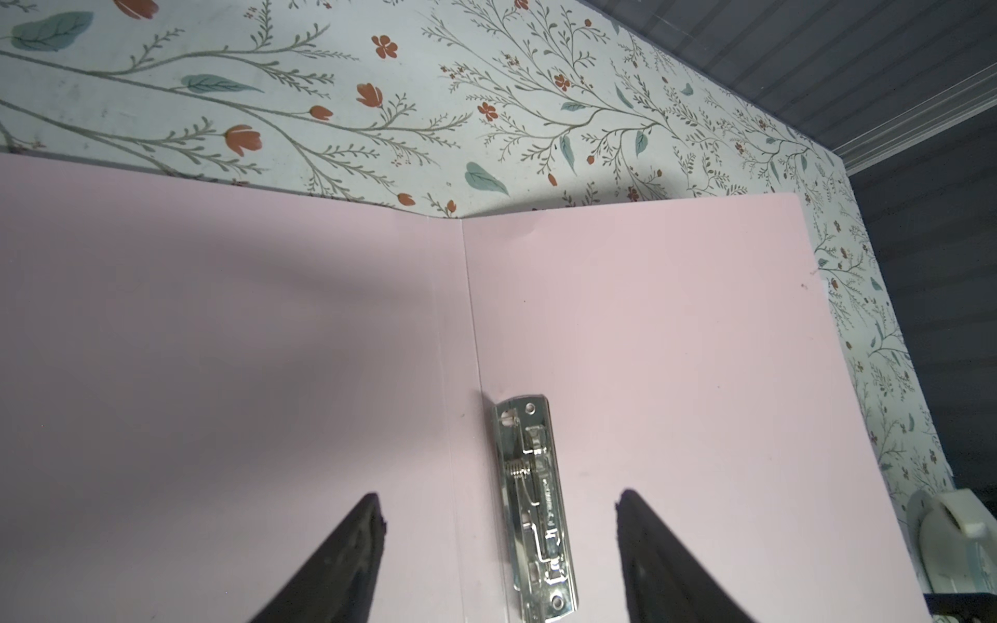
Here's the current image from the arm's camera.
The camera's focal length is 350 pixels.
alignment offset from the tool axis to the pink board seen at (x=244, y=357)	10.5 cm left and 0.6 cm up
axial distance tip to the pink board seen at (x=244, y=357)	6.3 cm
